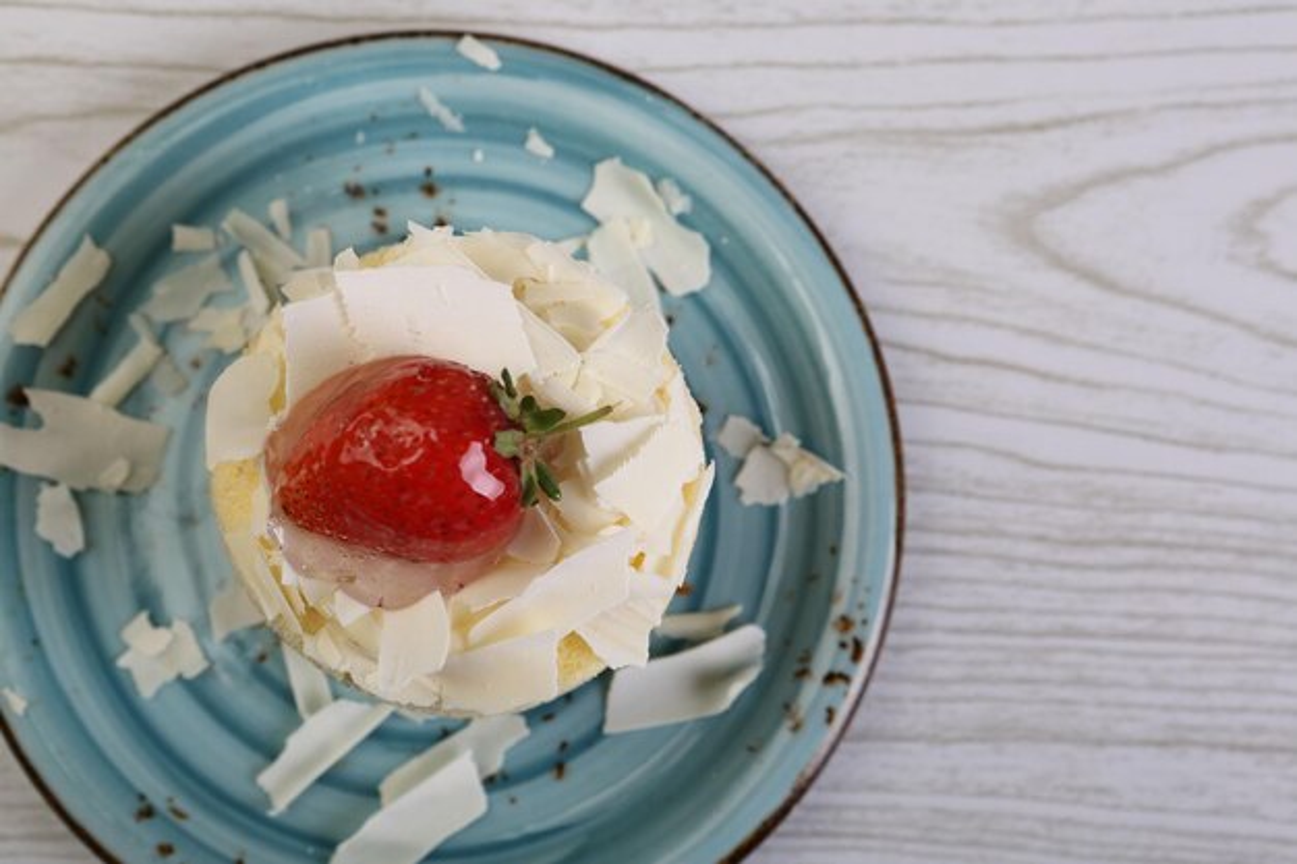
[INFO] the green stem on strawberry near 533,436 physical width: 1.9 centimeters
[INFO] length estimate for the white chocolate shaving near 564,593: 3.0 centimeters
[INFO] the glazed strawberry near 400,463 to the dessert on plate near 460,471 dist: 1.0 centimeters
